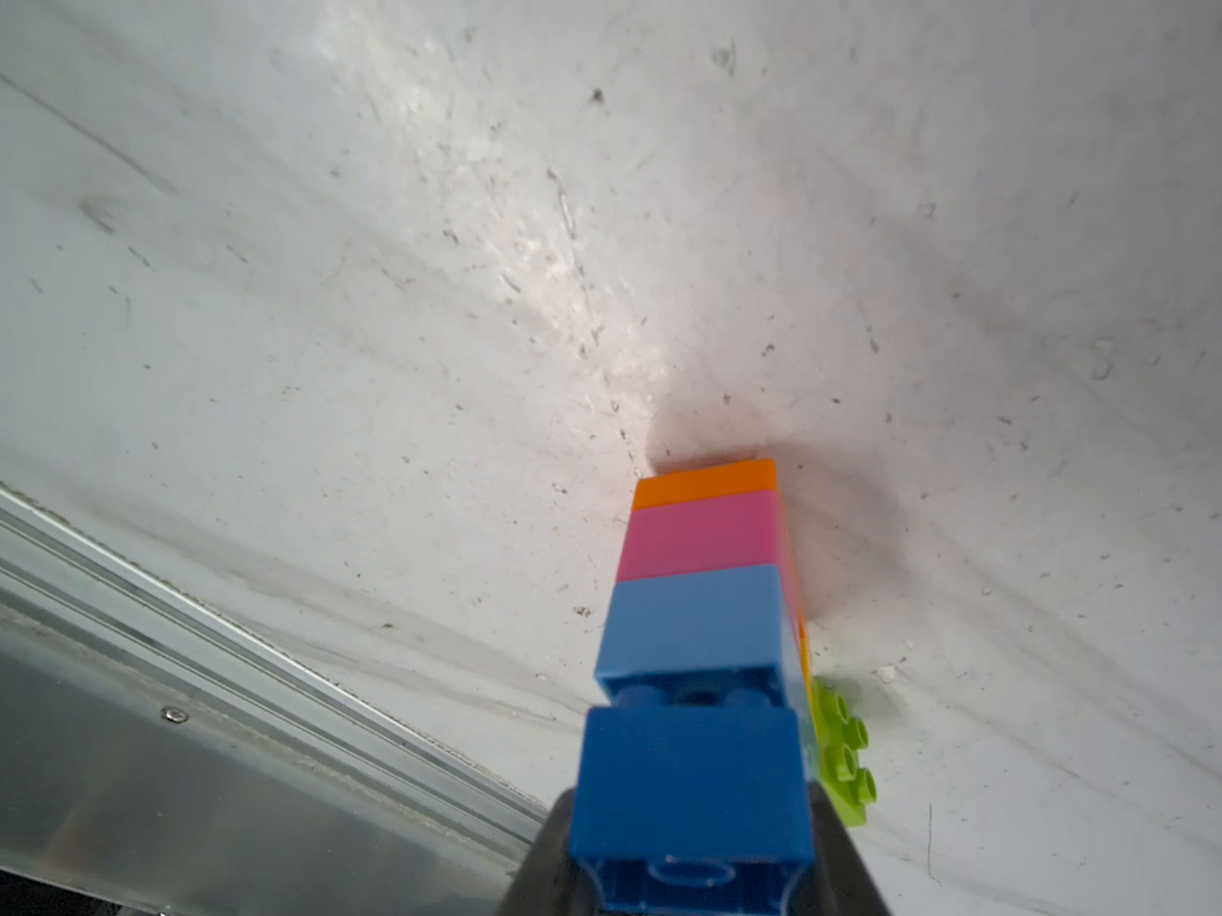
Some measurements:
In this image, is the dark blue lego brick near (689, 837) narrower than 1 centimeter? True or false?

False

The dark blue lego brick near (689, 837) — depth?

7.0 centimeters

